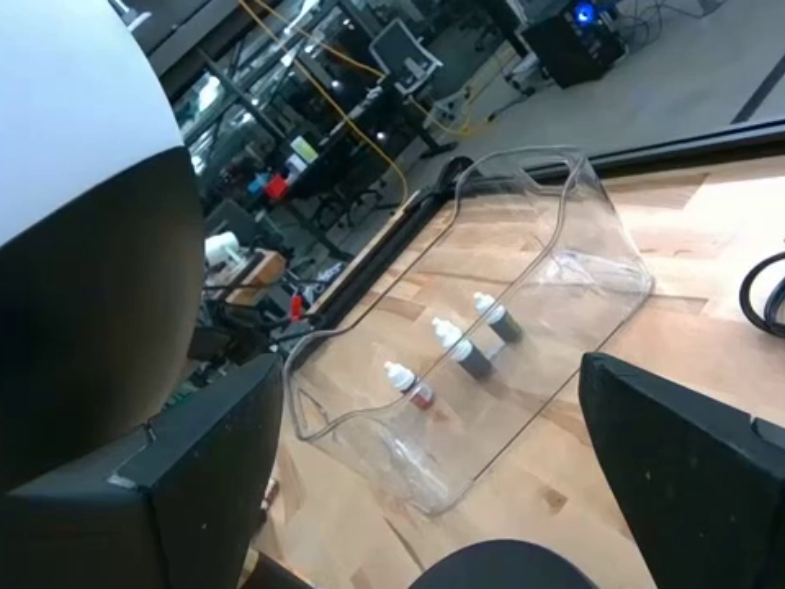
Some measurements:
How should the gripper move sideways to line up with the vial at 499,319: to the left or to the right? right
How should the vial at 499,319 be displaced, using the camera's left/right, up/down and forward/back directions, so that it sits where the white cap at 401,377 is? (in cm) No need to be exact. Positive means right and up and forward. (-8, -5, +3)
